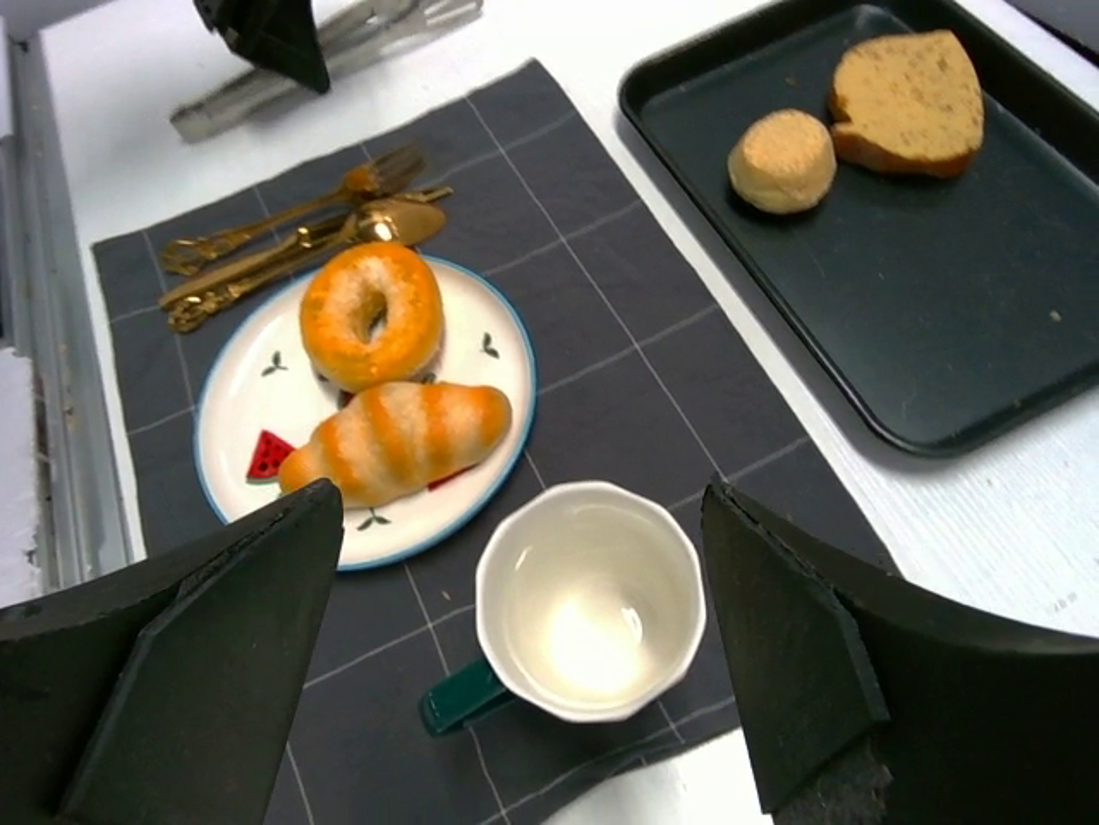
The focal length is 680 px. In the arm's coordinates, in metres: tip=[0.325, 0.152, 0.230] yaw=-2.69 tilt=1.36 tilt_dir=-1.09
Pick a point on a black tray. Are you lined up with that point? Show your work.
Black tray: at (940, 296)
Going straight down, the gripper lands at: (574, 627)
Error right in the picture ≈ 0.214 m
Error up in the picture ≈ 0.195 m
Picture right, in the arm's axes = (cos(yaw), sin(yaw)) = (cos(-2.69), sin(-2.69)) = (-0.900, -0.436)
Picture up, in the arm's axes = (-sin(yaw), cos(yaw)) = (0.436, -0.900)
Move = error right × picture right + error up × picture up = 0.214 × (-0.900, -0.436) + 0.195 × (0.436, -0.900) = (-0.108, -0.269) m
Goal = tip + move = (0.325, 0.152) + (-0.108, -0.269) = (0.217, -0.117) m
Length of the move = √((-0.108)² + (-0.269)²) = 0.290 m
Lined up (within 0.02 m)? 0.290 ≥ 0.02, so no
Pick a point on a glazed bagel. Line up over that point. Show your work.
Glazed bagel: at (371, 282)
Going straight down, the gripper lands at: (574, 627)
Error right in the picture ≈ -0.121 m
Error up in the picture ≈ 0.202 m
Picture right, in the arm's axes = (cos(yaw), sin(yaw)) = (cos(-2.69), sin(-2.69)) = (-0.900, -0.436)
Picture up, in the arm's axes = (-sin(yaw), cos(yaw)) = (0.436, -0.900)
Move = error right × picture right + error up × picture up = -0.121 × (-0.900, -0.436) + 0.202 × (0.436, -0.900) = (0.197, -0.129) m
Goal = tip + move = (0.325, 0.152) + (0.197, -0.129) = (0.522, 0.023) m
Length of the move = √(0.197² + (-0.129)²) = 0.235 m
Lined up before the move (within 0.02 m)? 0.235 ≥ 0.02, so no
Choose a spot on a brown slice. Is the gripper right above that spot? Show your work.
Brown slice: at (905, 103)
Going straight down, the gripper lands at: (574, 627)
Error right in the picture ≈ 0.215 m
Error up in the picture ≈ 0.328 m
Picture right, in the arm's axes = (cos(yaw), sin(yaw)) = (cos(-2.69), sin(-2.69)) = (-0.900, -0.436)
Picture up, in the arm's axes = (-sin(yaw), cos(yaw)) = (0.436, -0.900)
Move = error right × picture right + error up × picture up = 0.215 × (-0.900, -0.436) + 0.328 × (0.436, -0.900) = (-0.050, -0.389) m
Goal = tip + move = (0.325, 0.152) + (-0.050, -0.389) = (0.275, -0.237) m
Length of the move = √((-0.050)² + (-0.389)²) = 0.392 m
Lined up (within 0.02 m)? 0.392 ≥ 0.02, so no
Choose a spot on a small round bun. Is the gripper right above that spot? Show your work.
Small round bun: at (783, 158)
Going straight down, the gripper lands at: (574, 627)
Error right in the picture ≈ 0.129 m
Error up in the picture ≈ 0.277 m
Picture right, in the arm's axes = (cos(yaw), sin(yaw)) = (cos(-2.69), sin(-2.69)) = (-0.900, -0.436)
Picture up, in the arm's axes = (-sin(yaw), cos(yaw)) = (0.436, -0.900)
Move = error right × picture right + error up × picture up = 0.129 × (-0.900, -0.436) + 0.277 × (0.436, -0.900) = (0.005, -0.306) m
Goal = tip + move = (0.325, 0.152) + (0.005, -0.306) = (0.330, -0.154) m
Length of the move = √(0.005² + (-0.306)²) = 0.306 m
Lined up (within 0.02 m)? 0.306 ≥ 0.02, so no
